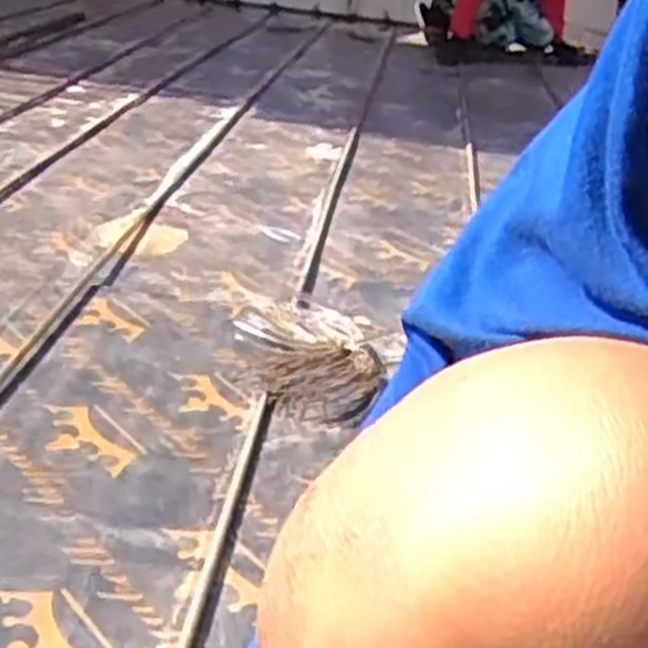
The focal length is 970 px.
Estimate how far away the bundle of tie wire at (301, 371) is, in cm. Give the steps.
Edges: (250, 364), (386, 365)
Real span ≈ 18.2 cm
Span in pixels = sqrt((386 - 250)^2 + (365 - 364)^2) = 136 px
Depth = focal length * real span / span in pixels = 970 * 18.2 / 136 = 129.8 cm
